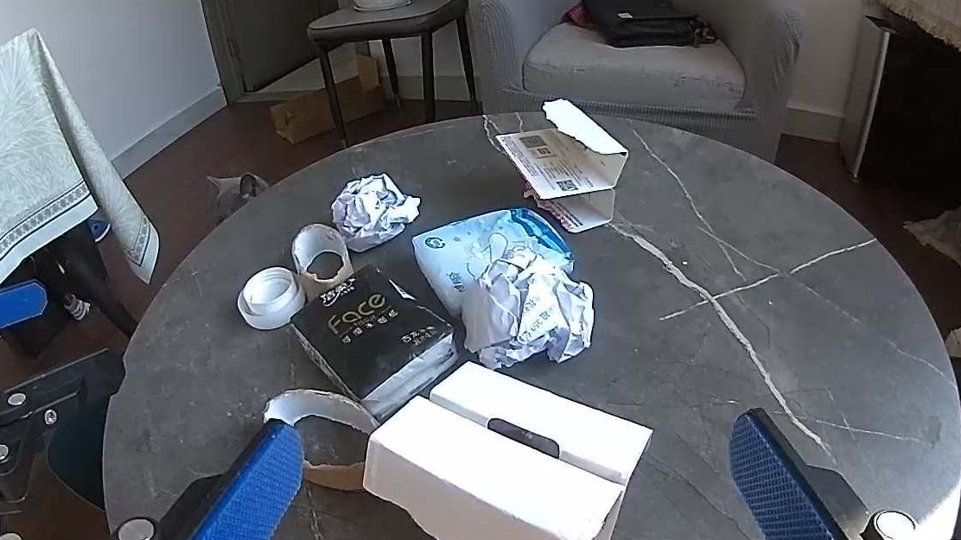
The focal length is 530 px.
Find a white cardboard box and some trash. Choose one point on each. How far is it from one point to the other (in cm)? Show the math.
White cardboard box: at (570, 166), depth ≈ 32.9 cm
Trash: at (374, 209), depth ≈ 30.4 cm
Offset across the image ≈ 12.1 cm
Depth offset = 32.9 − 30.4 = 2.5 cm
Total distance = √(offset across the image² + depth offset²) = √(12.1² + 2.5²) = 12.4 cm
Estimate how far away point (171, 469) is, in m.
0.20
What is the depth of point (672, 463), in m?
0.20
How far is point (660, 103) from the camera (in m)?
1.05
